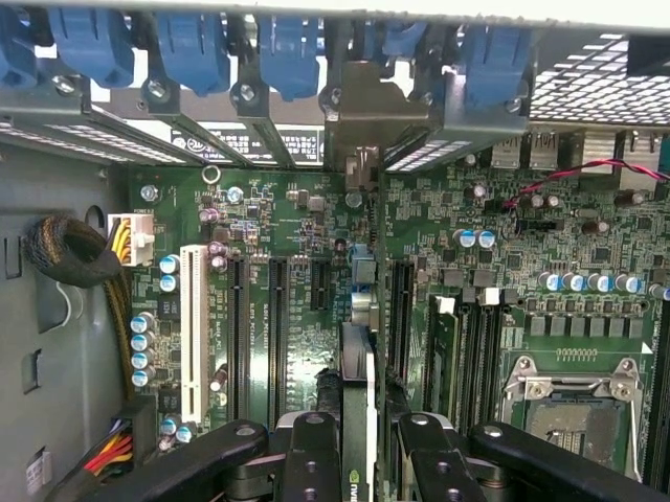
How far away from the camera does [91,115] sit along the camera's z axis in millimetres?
96

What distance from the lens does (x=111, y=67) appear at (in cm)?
8.2

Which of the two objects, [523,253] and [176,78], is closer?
[176,78]

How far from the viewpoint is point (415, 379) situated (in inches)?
8.38

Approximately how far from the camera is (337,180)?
20.3 cm

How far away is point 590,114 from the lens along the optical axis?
158mm

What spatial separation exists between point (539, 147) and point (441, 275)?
75 mm

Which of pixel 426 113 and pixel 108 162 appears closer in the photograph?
pixel 426 113

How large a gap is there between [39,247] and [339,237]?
0.404 feet

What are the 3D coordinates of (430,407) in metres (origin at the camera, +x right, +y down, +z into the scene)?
(0.050, 0.079, 0.214)

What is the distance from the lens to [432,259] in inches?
8.20

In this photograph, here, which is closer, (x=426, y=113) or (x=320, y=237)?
(x=426, y=113)

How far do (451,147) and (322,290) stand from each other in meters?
0.10

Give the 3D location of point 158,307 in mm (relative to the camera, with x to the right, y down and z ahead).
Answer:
(-87, 26, 203)

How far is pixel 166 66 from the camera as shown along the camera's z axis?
0.266 ft

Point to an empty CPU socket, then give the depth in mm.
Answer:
(570, 402), 217 mm

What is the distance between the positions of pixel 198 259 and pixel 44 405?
82 millimetres

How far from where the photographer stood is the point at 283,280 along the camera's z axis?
0.677ft

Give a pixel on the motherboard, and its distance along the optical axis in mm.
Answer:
(587, 240), 210 mm

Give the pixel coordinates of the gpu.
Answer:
[356,397]
